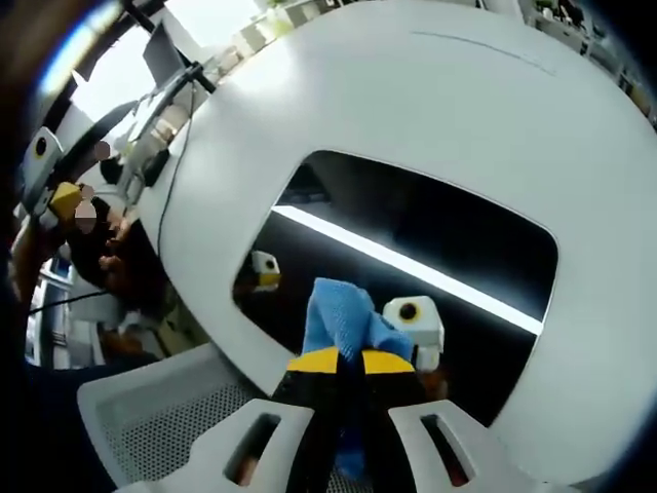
- lens-to-blue cleaning cloth at pixel (345, 319) distance: 11.1 cm
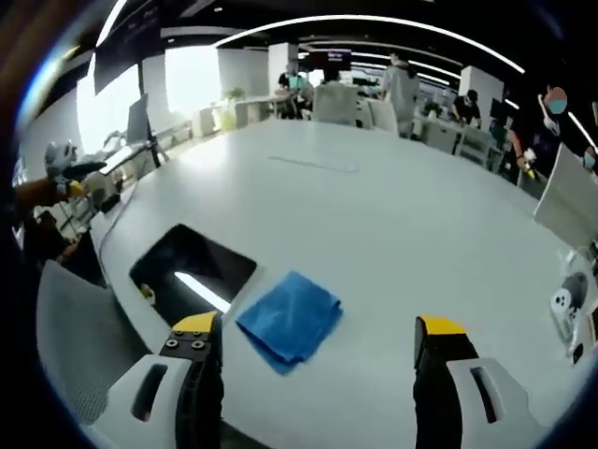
- lens-to-large white table at pixel (374, 215) distance: 38.0 cm
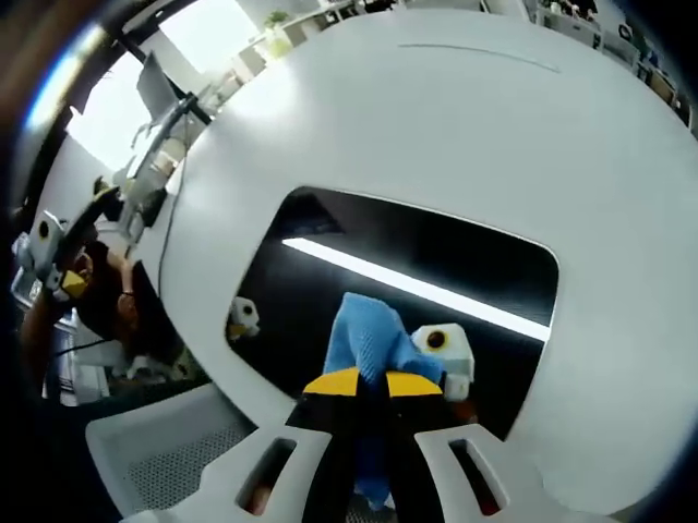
- lens-to-point (221, 175) distance: 27.3 cm
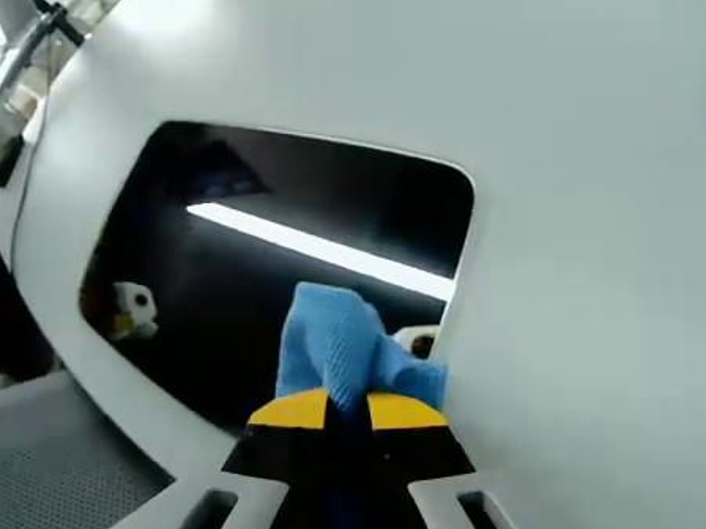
- lens-to-blue cleaning cloth at pixel (342, 348) distance: 11.2 cm
